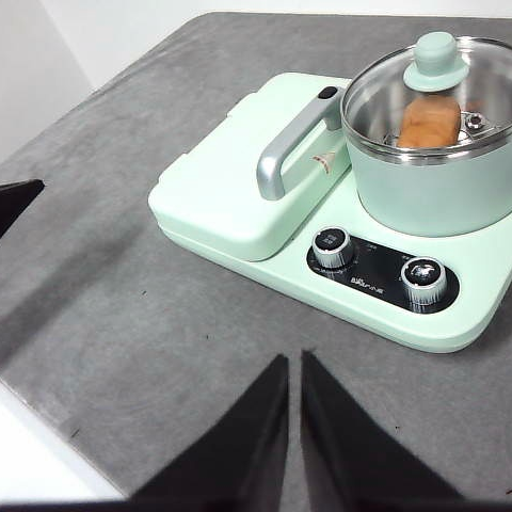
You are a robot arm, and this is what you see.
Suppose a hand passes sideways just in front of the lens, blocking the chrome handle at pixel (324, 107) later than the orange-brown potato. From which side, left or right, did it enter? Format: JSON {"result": "right"}
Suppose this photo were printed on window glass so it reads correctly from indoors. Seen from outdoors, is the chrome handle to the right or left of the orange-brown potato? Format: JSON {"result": "right"}
